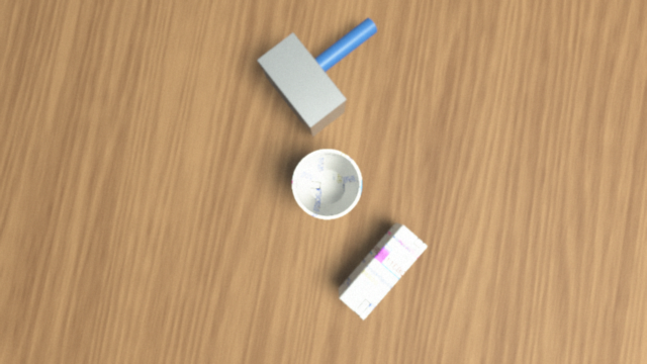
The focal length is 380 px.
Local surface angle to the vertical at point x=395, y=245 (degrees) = 89
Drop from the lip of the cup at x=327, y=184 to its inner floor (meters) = 0.05
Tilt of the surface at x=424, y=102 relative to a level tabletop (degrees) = 0
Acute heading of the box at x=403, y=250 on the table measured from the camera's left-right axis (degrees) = 49
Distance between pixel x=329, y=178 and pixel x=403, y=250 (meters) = 0.08
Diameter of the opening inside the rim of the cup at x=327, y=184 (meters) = 0.05
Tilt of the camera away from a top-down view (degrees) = 3
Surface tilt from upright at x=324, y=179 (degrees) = 90
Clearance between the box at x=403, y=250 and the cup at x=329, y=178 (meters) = 0.04
